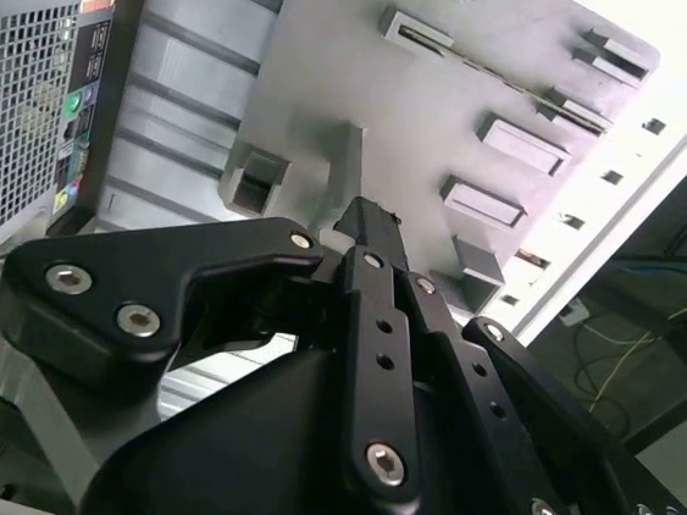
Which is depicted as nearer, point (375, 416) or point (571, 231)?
point (375, 416)

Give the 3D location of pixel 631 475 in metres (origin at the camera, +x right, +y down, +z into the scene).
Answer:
(0.054, 0.041, 0.091)

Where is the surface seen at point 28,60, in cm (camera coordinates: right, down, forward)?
(-14.0, -8.7, 20.9)

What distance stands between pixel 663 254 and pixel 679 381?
0.620m

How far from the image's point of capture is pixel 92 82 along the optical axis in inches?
11.05

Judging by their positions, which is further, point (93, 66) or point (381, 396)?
point (93, 66)

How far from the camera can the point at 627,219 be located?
0.352 m

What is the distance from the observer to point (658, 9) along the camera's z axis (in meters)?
0.278

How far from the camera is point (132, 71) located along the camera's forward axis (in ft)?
0.993

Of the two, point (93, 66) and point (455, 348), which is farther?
point (93, 66)

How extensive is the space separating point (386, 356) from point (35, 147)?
243 mm

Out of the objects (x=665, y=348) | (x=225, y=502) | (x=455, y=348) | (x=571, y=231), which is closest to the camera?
(x=225, y=502)

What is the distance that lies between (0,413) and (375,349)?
6.5 centimetres

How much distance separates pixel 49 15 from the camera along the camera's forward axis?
0.209 meters

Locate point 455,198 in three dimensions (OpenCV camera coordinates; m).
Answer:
(0.075, -0.040, 0.326)

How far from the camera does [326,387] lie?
0.085 metres

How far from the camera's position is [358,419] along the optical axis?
70mm

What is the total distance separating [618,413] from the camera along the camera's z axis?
1.697 m

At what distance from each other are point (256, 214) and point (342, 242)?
0.180 m

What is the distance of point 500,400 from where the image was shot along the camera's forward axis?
89 millimetres

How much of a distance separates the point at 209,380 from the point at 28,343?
1.335ft

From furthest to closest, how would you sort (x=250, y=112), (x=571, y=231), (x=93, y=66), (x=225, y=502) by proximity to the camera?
(x=571, y=231), (x=250, y=112), (x=93, y=66), (x=225, y=502)

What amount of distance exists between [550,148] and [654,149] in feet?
0.263
